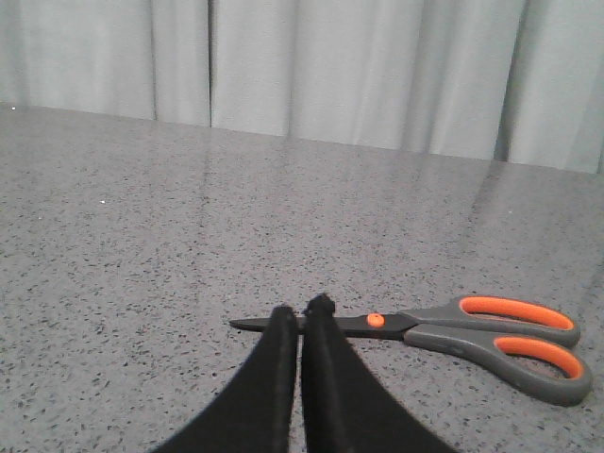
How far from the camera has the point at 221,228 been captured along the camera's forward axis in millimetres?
361

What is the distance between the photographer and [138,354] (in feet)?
0.746

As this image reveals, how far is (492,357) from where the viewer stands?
24.7 cm

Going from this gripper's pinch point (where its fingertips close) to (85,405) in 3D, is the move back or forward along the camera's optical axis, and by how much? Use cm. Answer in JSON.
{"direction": "forward", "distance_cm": 8.1}

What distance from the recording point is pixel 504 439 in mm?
209

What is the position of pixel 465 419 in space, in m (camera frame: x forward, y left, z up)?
(0.217, -0.075, -0.098)

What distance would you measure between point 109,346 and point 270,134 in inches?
17.28

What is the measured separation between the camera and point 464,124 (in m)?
0.637

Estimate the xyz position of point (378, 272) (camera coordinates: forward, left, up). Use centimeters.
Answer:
(33.0, -5.4, -4.6)

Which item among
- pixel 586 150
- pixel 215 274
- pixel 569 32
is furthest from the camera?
pixel 586 150

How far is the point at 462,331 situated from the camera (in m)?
0.262

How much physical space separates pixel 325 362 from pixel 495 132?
25.28 inches

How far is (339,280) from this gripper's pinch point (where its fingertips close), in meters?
0.199

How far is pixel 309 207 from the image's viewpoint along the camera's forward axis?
16.64 inches

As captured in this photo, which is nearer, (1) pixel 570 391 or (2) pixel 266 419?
(2) pixel 266 419

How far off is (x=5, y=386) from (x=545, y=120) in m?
0.666

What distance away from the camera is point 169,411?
20.0 centimetres

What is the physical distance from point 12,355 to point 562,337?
288 millimetres

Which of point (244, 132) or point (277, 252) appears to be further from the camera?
point (244, 132)

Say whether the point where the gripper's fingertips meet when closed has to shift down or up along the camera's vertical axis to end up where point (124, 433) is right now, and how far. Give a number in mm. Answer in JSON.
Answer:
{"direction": "down", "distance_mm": 57}

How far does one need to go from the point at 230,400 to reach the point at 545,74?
2.205 ft

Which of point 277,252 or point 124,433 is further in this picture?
point 277,252

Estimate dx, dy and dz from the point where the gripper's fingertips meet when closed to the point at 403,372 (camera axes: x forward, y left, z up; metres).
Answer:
(0.125, -0.052, -0.052)

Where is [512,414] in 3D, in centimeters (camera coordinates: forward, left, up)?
(22.3, -10.0, -9.8)

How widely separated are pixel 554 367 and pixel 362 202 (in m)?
0.226

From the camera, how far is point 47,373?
0.690 ft

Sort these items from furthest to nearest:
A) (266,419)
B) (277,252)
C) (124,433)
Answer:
1. (277,252)
2. (124,433)
3. (266,419)
